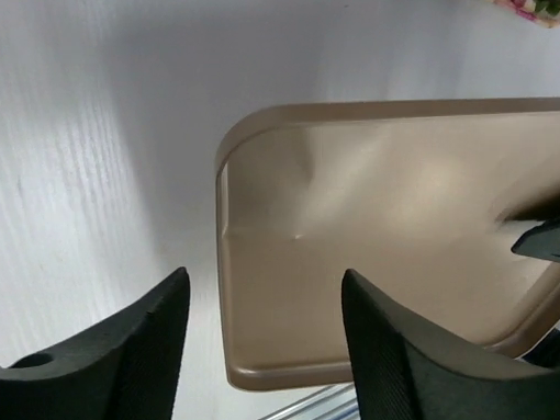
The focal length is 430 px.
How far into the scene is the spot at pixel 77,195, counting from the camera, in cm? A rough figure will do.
It's roughly 22 cm from the lens.

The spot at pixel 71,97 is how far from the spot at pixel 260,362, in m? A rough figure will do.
Roughly 0.17 m.

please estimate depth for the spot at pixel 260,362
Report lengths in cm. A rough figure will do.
Roughly 23 cm from the viewpoint.

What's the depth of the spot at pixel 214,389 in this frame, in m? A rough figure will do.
Depth: 0.35 m.

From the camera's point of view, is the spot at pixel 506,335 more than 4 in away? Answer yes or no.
yes

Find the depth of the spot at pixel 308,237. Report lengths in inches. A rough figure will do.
It's roughly 7 in from the lens.

